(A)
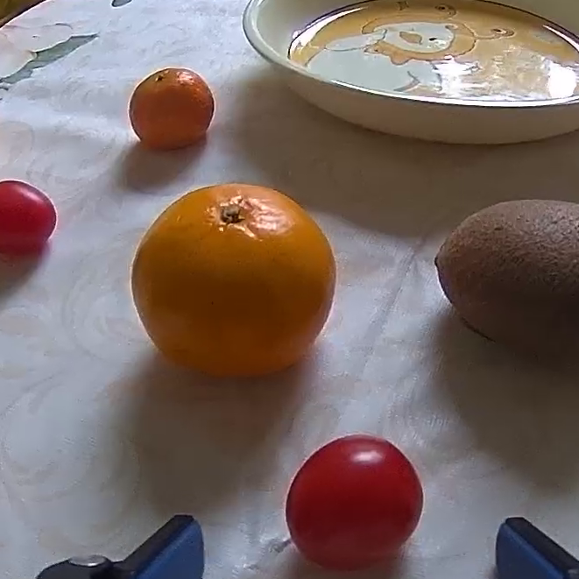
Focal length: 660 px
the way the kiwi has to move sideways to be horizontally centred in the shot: left.
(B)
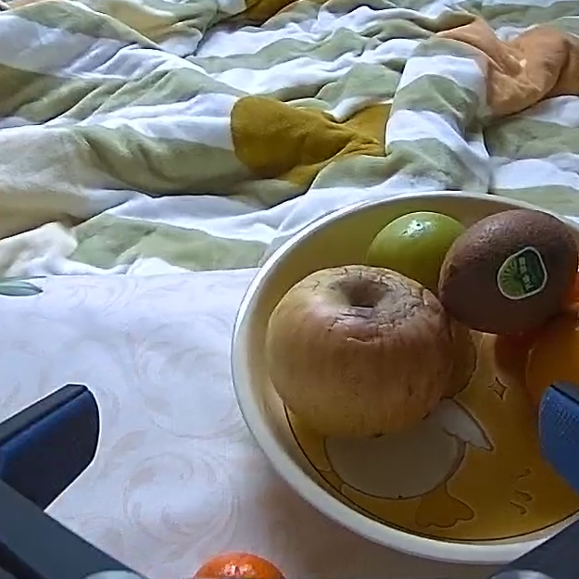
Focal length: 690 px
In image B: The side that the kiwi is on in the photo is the right.
